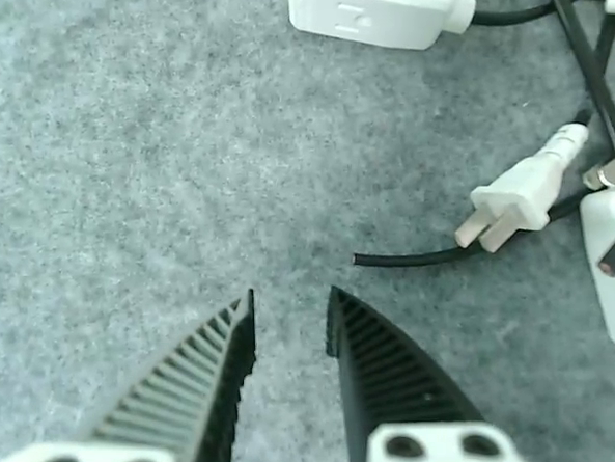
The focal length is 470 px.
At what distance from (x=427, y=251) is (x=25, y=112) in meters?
0.132

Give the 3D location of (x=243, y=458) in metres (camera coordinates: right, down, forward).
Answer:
(-0.019, 0.067, 0.141)

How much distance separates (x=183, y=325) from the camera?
0.142 m

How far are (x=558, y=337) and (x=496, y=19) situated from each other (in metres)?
0.096

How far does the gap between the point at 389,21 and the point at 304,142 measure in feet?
0.135

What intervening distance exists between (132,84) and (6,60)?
0.042 m

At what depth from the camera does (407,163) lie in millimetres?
143

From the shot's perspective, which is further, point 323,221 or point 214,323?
point 323,221

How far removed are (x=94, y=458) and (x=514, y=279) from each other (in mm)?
118

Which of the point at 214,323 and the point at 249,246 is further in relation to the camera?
the point at 249,246

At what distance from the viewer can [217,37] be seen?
0.474 feet

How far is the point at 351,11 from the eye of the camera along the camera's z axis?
0.422 ft

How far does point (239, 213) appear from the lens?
0.470ft

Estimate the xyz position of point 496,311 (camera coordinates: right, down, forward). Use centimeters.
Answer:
(5.5, 2.4, 14.1)

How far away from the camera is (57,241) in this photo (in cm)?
14.6

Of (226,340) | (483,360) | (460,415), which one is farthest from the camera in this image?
(483,360)

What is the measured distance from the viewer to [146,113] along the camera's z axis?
0.145m

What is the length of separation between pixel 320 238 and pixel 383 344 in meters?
0.051

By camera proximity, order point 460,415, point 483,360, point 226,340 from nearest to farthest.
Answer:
1. point 460,415
2. point 226,340
3. point 483,360

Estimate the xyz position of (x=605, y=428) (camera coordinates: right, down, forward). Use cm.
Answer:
(8.6, 5.7, 13.9)

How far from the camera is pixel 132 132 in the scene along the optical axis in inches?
5.70

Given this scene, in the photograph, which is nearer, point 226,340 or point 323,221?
point 226,340

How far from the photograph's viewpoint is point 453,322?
14.0cm
